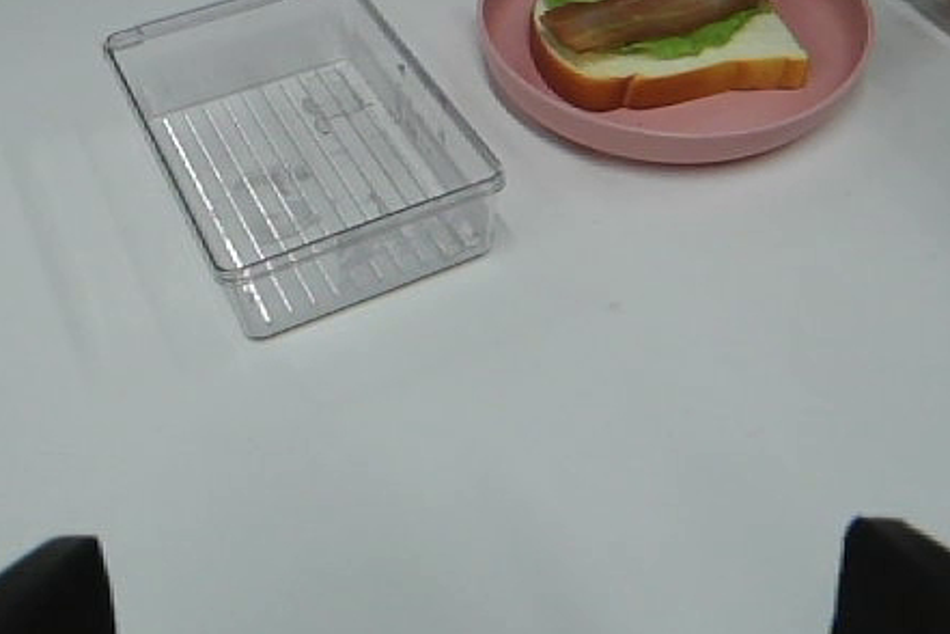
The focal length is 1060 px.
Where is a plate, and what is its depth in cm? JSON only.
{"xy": [823, 3], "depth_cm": 59.5}
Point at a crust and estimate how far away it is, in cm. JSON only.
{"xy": [780, 72], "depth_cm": 56.1}
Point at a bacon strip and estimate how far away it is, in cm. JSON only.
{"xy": [675, 7], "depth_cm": 56.9}
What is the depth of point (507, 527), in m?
0.404
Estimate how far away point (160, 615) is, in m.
0.383
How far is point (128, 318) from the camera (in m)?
0.477
